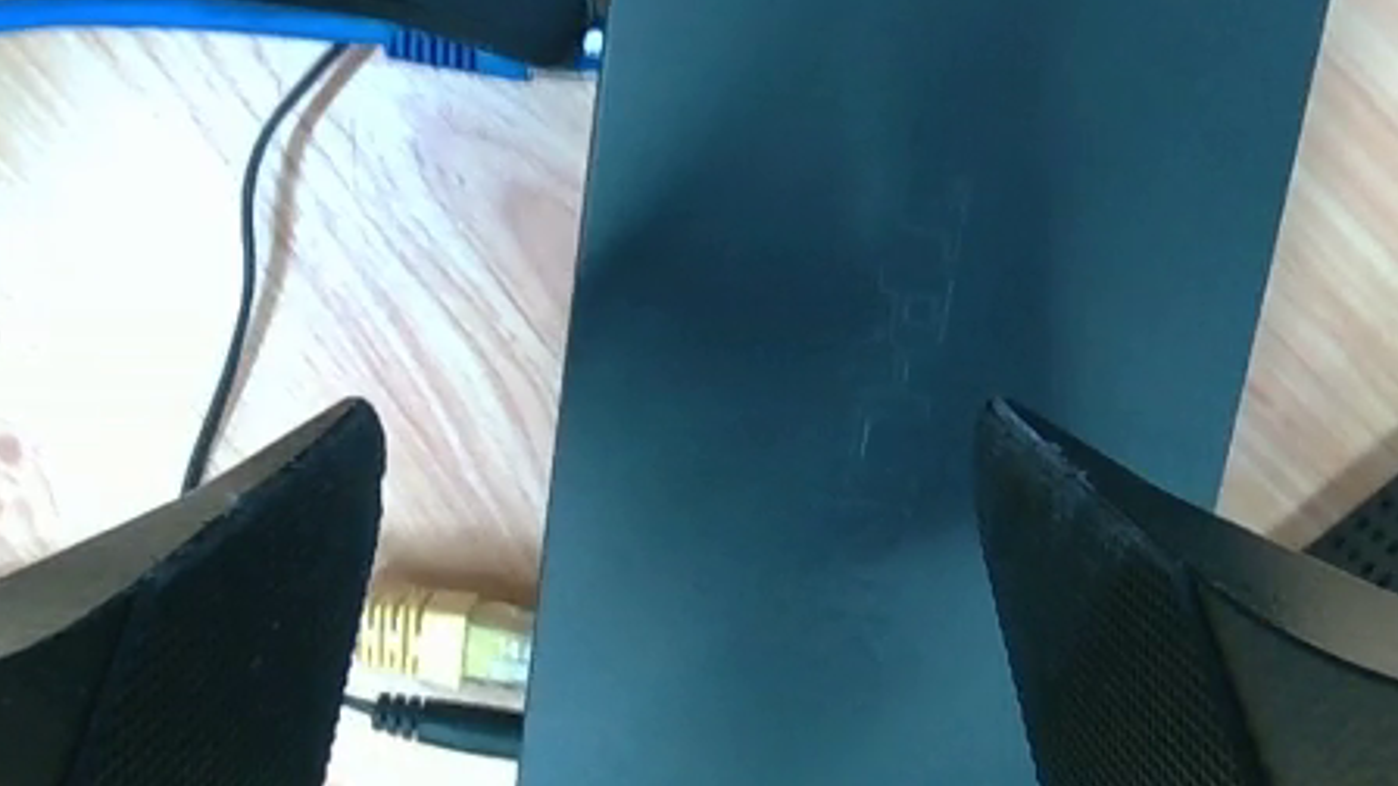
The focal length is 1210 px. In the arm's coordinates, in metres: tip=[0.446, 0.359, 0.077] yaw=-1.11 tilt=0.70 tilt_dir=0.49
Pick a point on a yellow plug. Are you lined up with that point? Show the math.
Yellow plug: at (444, 640)
Spot straight below the gripper: (684, 367)
Gap right in the image ≈ -0.041 m
Gap up in the image ≈ -0.051 m
Image right, in the arm's axes = (cos(yaw), sin(yaw)) = (cos(-1.11), sin(-1.11)) = (0.445, -0.896)
Image up, in the arm's axes = (-sin(yaw), cos(yaw)) = (0.896, 0.445)
Move = gap right × image right + gap up × image up = -0.041 × (0.445, -0.896) + (-0.051) × (0.896, 0.445) = (-0.064, 0.014) m
Goal = tip + move = (0.446, 0.359) + (-0.064, 0.014) = (0.382, 0.373) m
Length of the move = √((-0.064)² + 0.014²) = 0.066 m
Lined up (within 0.02 m)? 0.066 ≥ 0.02, so no
